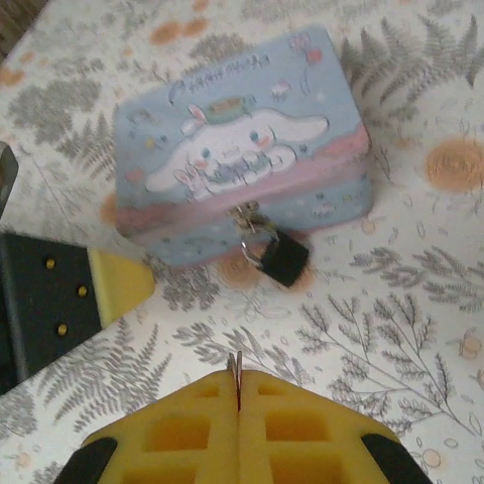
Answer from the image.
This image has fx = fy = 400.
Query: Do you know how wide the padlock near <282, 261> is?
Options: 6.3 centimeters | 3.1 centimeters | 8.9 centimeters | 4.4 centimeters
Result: 3.1 centimeters
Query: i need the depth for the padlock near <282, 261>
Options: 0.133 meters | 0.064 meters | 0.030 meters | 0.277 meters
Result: 0.277 meters
